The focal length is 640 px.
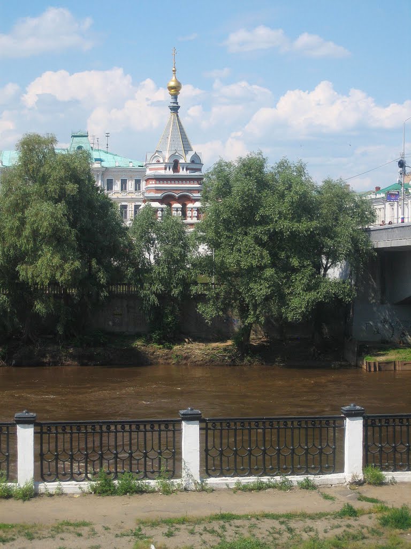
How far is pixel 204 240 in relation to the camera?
27031 mm

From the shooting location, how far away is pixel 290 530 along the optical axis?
7453 mm

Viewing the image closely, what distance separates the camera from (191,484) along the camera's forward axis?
898 cm

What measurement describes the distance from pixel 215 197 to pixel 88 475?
1851 centimetres

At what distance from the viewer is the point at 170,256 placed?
28.9m

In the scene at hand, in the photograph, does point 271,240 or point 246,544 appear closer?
point 246,544

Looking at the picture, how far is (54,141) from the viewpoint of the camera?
87.8 feet

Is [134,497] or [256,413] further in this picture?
[256,413]

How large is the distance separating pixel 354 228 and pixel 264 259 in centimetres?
459

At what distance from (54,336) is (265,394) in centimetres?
1150

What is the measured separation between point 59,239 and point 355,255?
12.4 metres

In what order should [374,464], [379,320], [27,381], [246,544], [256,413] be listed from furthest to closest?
[379,320] → [27,381] → [256,413] → [374,464] → [246,544]

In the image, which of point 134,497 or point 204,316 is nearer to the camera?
point 134,497

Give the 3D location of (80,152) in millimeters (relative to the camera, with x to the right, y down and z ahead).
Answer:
(-5372, -5234, 27469)

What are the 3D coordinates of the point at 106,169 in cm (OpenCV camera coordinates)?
(-1100, -1160, 7081)

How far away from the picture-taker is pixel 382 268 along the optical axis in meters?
29.3

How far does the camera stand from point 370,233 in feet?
90.5

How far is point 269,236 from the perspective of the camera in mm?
26375

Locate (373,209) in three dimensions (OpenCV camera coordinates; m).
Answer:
(7.54, -2.89, 28.61)

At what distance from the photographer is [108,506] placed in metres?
8.29

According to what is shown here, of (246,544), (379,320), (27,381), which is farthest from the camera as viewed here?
(379,320)

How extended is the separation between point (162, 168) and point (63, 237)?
2720cm

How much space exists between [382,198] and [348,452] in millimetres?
57371
